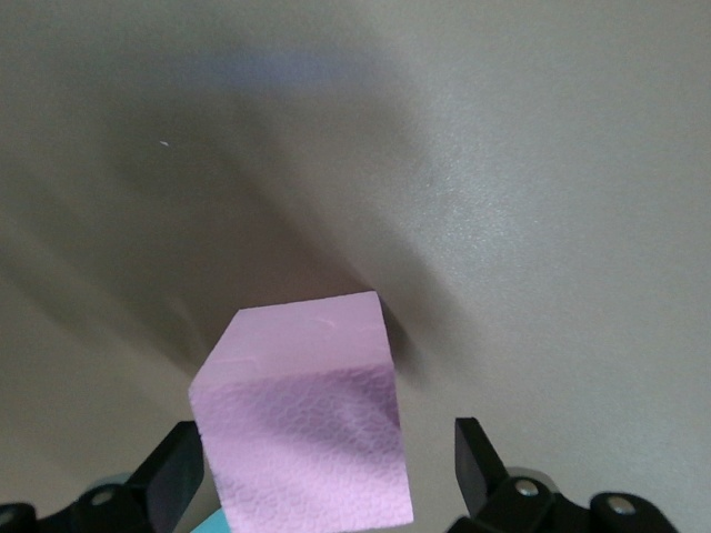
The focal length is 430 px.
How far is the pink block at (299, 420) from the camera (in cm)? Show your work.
Actual size: about 5.7 cm
Opposite edges: (202, 434), (395, 407)
Size in the image = sqrt((395 - 202)^2 + (434 - 407)^2) = 195 px
Distance from the camera = focal length * actual size / size in the image = 430 * 5.7 / 195 = 12.6 cm
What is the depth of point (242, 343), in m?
0.14
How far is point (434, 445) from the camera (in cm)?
20.2
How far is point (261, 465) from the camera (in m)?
0.13
